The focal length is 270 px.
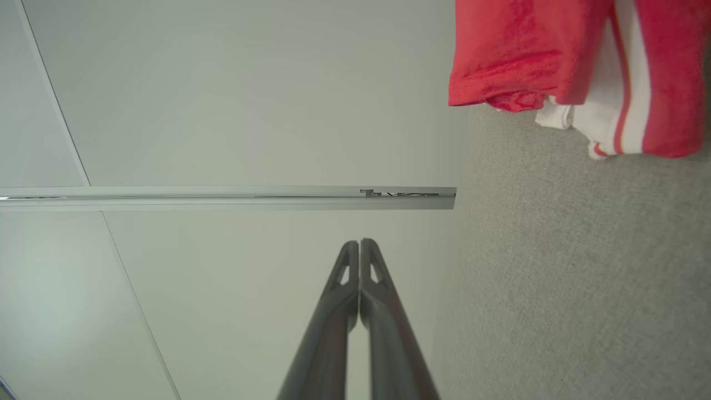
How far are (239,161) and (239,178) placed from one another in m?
0.05

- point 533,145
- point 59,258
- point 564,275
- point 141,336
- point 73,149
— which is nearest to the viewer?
point 564,275

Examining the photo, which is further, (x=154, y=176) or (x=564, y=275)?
(x=154, y=176)

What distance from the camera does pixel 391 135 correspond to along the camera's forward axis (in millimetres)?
687

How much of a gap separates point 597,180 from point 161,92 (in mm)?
852

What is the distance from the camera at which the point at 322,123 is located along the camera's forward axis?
68.3cm

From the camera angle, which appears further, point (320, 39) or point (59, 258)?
point (59, 258)

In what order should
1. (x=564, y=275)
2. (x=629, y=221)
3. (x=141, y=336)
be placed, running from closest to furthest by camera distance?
(x=629, y=221)
(x=564, y=275)
(x=141, y=336)

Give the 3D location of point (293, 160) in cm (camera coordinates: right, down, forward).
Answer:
(-15.8, -16.0, 72.4)

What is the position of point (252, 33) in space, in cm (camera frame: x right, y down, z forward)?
(-22.7, -42.2, 60.9)

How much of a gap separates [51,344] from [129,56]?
1122 millimetres

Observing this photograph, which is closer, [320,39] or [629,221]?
[629,221]

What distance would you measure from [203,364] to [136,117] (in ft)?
2.95

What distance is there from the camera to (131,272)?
88.7 centimetres

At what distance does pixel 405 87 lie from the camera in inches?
25.28

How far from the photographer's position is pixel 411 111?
663mm

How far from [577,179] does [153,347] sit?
4.367 feet

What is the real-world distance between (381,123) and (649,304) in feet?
2.05

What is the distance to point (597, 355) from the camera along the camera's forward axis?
0.15m

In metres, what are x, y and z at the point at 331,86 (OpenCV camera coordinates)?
(-0.053, -0.319, 0.648)

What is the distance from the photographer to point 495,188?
0.27m

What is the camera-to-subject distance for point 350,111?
26.30 inches

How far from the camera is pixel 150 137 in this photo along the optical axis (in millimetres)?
711
